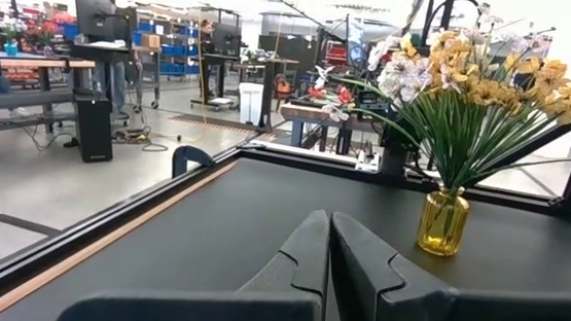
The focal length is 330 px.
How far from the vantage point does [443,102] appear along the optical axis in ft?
1.25

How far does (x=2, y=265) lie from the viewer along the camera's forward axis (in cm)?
35.9

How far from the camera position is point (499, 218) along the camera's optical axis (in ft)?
1.98

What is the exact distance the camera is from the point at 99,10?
4.15 m

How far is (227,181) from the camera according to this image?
671 mm

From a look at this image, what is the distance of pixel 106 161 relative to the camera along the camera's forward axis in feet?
11.06

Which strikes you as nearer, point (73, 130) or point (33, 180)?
point (33, 180)

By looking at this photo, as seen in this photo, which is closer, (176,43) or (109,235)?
(109,235)

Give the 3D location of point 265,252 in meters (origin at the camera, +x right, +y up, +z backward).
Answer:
(-0.026, -0.122, -0.441)

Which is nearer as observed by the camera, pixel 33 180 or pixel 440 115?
pixel 440 115

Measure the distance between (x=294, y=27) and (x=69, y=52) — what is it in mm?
2865

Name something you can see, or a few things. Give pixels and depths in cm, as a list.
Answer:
- yellow vase [442, 220]: 46.0 cm

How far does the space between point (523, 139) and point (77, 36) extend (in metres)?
4.47

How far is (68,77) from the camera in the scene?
3.61m

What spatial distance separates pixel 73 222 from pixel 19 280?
86.76 inches

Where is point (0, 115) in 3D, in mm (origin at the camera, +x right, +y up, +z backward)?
(-2912, 455, -3530)

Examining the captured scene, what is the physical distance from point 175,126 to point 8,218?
2799mm

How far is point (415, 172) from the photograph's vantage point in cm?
74.6
